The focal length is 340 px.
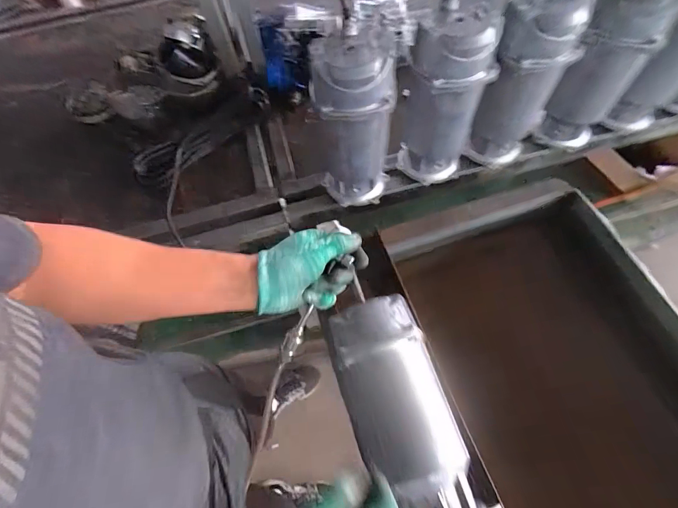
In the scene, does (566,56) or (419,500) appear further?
(566,56)

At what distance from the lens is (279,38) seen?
91.7 cm

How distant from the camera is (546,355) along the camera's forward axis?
0.748 metres

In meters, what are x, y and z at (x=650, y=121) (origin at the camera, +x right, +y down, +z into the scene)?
(0.691, -0.294, 0.752)

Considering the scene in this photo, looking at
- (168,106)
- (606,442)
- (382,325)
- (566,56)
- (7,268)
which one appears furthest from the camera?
(168,106)

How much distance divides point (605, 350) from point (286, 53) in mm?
1079

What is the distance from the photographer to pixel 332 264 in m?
0.411

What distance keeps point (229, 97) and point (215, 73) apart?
0.067 m

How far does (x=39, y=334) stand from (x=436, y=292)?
2.356ft

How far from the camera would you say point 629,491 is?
61.2 centimetres

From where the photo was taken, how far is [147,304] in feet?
1.227

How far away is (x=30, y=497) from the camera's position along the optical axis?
18.2 centimetres

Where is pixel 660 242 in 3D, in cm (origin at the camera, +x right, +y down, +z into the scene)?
(149.4, -5.6, 157.9)

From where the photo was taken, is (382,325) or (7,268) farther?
(382,325)

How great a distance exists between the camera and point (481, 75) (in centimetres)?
53.1

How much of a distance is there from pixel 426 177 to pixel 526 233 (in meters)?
0.240

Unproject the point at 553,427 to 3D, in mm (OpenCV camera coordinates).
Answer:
(450, 363, 712)

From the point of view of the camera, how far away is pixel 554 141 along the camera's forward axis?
734 mm

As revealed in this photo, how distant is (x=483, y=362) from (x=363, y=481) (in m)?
0.571

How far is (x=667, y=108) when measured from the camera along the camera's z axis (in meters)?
0.756

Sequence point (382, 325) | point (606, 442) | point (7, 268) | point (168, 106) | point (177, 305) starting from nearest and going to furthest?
point (7, 268)
point (177, 305)
point (382, 325)
point (606, 442)
point (168, 106)

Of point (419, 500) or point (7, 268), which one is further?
point (419, 500)

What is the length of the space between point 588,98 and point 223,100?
79.7 cm
